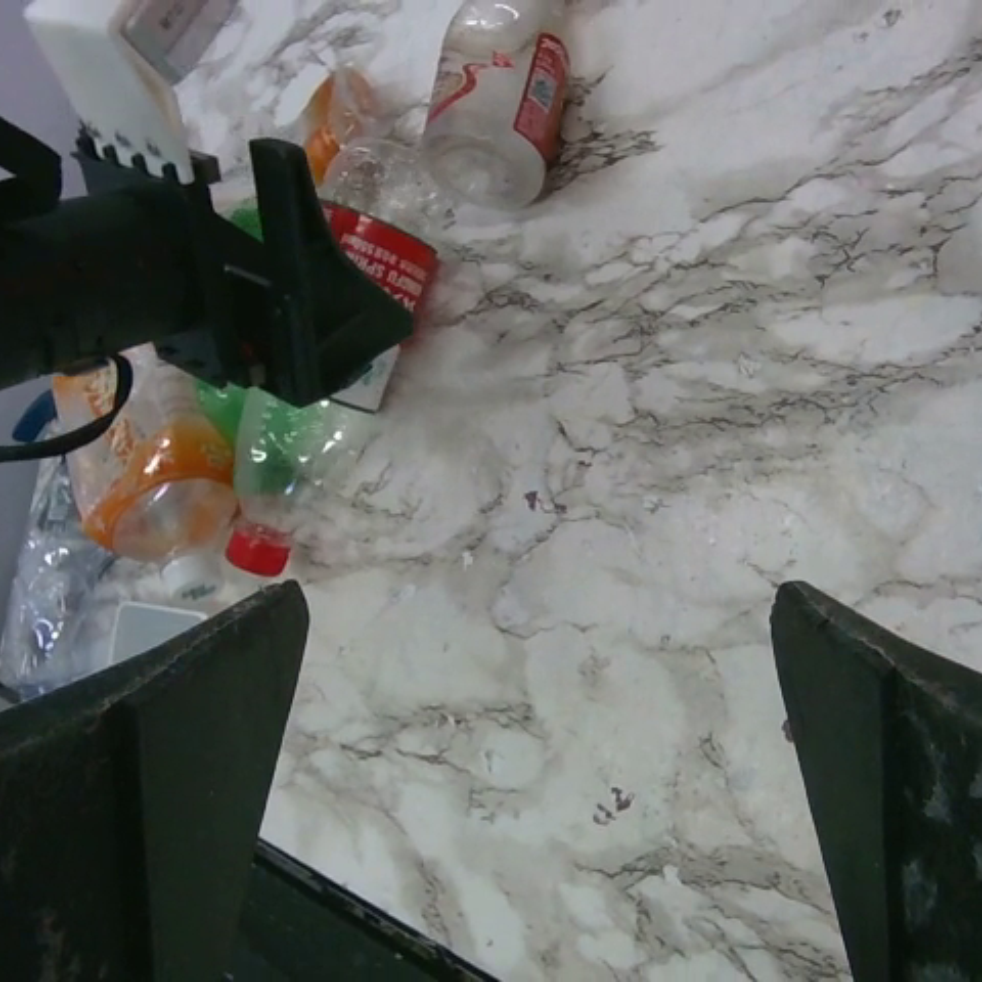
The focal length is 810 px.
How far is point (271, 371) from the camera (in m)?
0.329
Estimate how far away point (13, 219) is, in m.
0.249
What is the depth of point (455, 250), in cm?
42.4
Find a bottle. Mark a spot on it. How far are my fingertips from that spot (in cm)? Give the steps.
Where the fingertips would meet: pixel (535, 602), depth ≈ 14.9 cm
Bottle: pixel (504, 66), depth ≈ 36.1 cm
Ahead = object depth − fingertip depth = 36.1 − 14.9 = 21.2 cm
Right of the fingertips ≈ -2.3 cm
Down from the fingertips ≈ -21.5 cm
Total distance = √(ahead² + right² + down²) = √(21.2² + (-2.3)² + (-21.5)²) = 30.3 cm
